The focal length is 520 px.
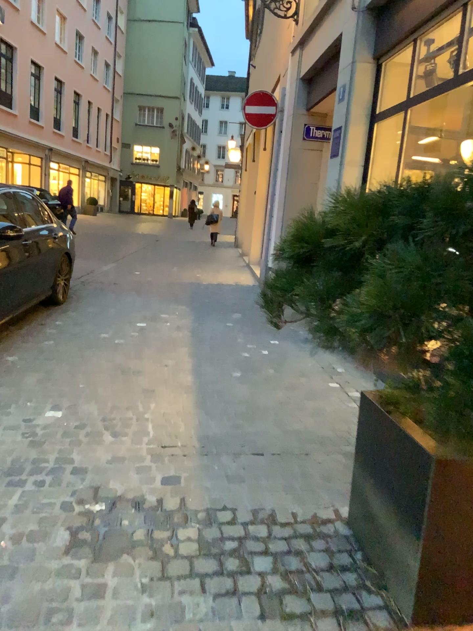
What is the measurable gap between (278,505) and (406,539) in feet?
2.44

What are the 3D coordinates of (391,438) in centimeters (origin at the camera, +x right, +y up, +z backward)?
(54, -45, -179)

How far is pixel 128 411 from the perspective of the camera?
10.7 feet

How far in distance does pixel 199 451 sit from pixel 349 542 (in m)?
0.97

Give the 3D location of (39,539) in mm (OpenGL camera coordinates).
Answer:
(-744, -877, -1982)

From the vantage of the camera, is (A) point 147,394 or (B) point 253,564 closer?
(B) point 253,564

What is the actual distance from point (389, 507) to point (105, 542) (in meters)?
1.07

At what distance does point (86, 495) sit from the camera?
2301mm

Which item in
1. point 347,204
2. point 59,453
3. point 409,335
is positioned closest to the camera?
point 409,335

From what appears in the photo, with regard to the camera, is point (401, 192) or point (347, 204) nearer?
point (401, 192)

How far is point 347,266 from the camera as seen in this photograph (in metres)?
1.67

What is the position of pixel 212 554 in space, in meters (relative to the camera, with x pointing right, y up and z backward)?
(-0.09, -0.93, -1.98)

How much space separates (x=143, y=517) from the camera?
85.4 inches

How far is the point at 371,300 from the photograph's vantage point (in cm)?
142

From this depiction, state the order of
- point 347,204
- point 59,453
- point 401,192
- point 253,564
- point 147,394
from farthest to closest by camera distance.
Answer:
point 147,394, point 59,453, point 253,564, point 347,204, point 401,192

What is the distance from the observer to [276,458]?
2760mm

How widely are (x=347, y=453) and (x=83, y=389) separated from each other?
1.84m

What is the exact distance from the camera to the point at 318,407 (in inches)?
139

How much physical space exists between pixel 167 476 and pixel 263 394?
4.40ft

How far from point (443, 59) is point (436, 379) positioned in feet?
10.9

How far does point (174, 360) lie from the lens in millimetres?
4410

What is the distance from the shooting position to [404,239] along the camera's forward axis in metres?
1.57
